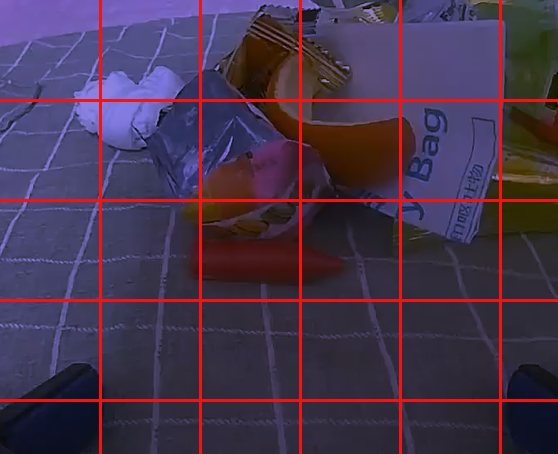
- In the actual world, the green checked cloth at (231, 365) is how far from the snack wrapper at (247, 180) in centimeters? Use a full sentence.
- distance from the green checked cloth at (231, 365) to the snack wrapper at (247, 180) is roughly 5.0 centimetres
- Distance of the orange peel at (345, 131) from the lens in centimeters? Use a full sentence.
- The orange peel at (345, 131) is at a depth of 17.2 centimetres.
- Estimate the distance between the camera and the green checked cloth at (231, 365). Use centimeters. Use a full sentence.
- Measured from the camera, the green checked cloth at (231, 365) is 16.0 centimetres away.
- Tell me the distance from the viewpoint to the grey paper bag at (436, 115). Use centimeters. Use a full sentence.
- The distance between the lens and the grey paper bag at (436, 115) is 17.1 centimetres.
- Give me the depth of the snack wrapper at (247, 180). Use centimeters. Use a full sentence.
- The camera is separated from the snack wrapper at (247, 180) by 17.0 centimetres.
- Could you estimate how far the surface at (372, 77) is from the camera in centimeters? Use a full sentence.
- The surface at (372, 77) is at a depth of 18.3 centimetres.
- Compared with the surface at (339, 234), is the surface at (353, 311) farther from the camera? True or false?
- False.
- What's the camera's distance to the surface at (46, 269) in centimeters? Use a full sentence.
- The surface at (46, 269) sits 19.1 centimetres from the camera.
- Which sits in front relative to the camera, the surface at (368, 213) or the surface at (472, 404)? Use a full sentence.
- Depth-wise, of the surface at (368, 213) and the surface at (472, 404), the nearer is the surface at (472, 404).
